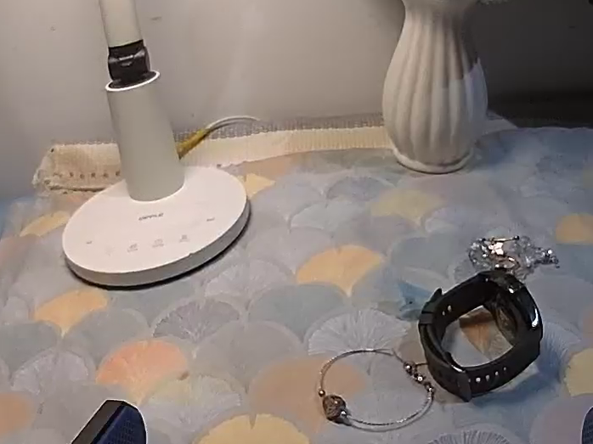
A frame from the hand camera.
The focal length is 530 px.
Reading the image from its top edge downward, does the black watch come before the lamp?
no
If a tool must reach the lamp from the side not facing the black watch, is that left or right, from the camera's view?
left
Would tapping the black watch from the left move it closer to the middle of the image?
no
